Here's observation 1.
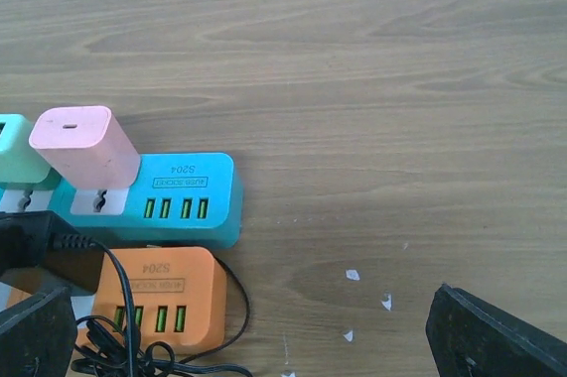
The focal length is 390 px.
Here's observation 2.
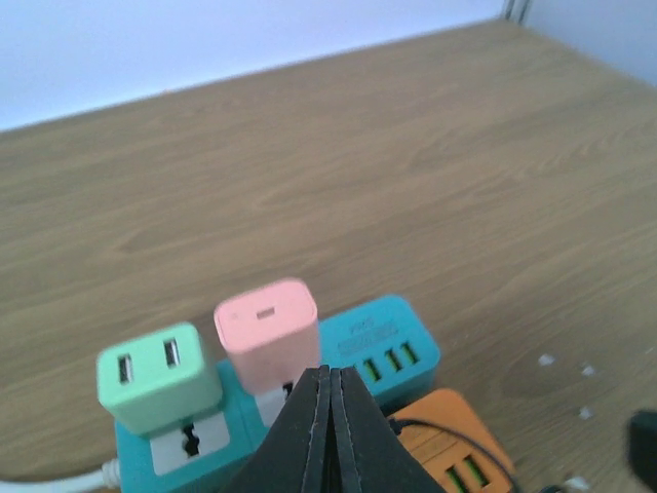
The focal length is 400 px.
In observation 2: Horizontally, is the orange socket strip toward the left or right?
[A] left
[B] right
B
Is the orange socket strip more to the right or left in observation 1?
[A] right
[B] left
B
